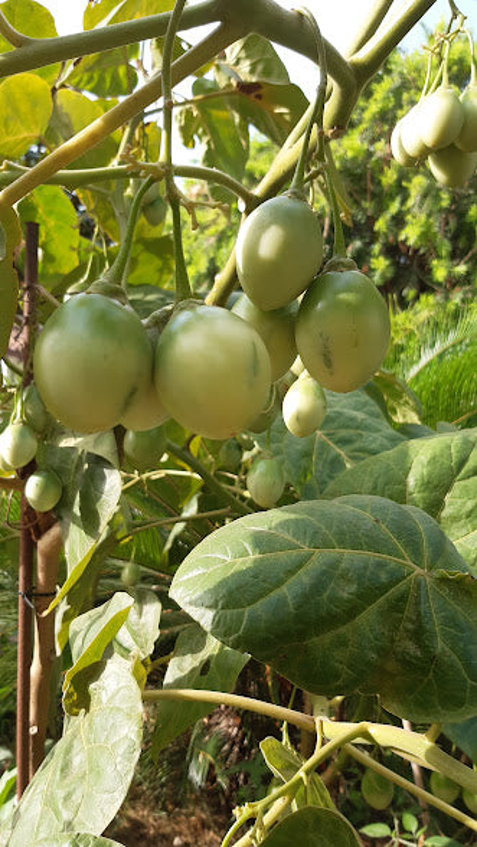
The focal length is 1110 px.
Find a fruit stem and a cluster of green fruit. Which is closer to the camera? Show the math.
Fruit stem: at (314, 111), depth: about 48.8 cm
Cluster of green fruit: at (221, 342), depth: about 43.0 cm
Comparison: 43.0 < 48.8
Answer: cluster of green fruit
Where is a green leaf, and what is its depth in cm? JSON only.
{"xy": [87, 762], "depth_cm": 59.1}
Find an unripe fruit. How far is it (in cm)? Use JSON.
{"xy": [91, 362], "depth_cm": 42.5}
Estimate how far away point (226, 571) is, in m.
0.513
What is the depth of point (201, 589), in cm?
50.7
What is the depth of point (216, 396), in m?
0.429
